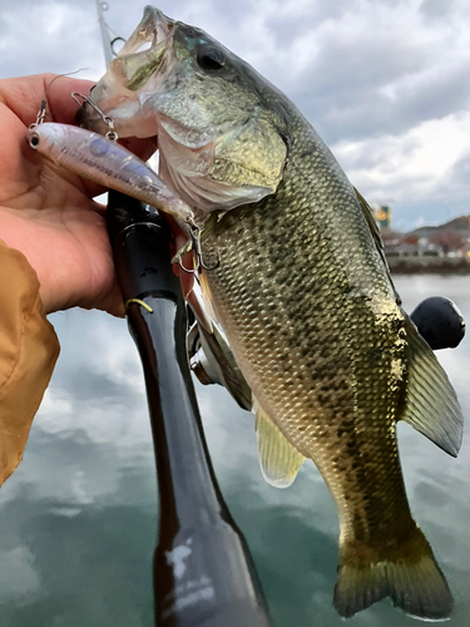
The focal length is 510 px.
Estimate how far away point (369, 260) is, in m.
0.18
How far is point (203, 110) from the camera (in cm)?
17.6
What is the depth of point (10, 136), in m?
0.19
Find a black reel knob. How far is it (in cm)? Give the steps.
Position in the image: (439, 322)
Opposite edges: (423, 301), (458, 345)
Apparent size = √((458 − 423)² + (345 − 301)²) = 56 px
True size ≈ 2.5 cm
Distance = focal length × true size ÷ apparent size = 510 × 2.5 ÷ 56 = 22.8 cm
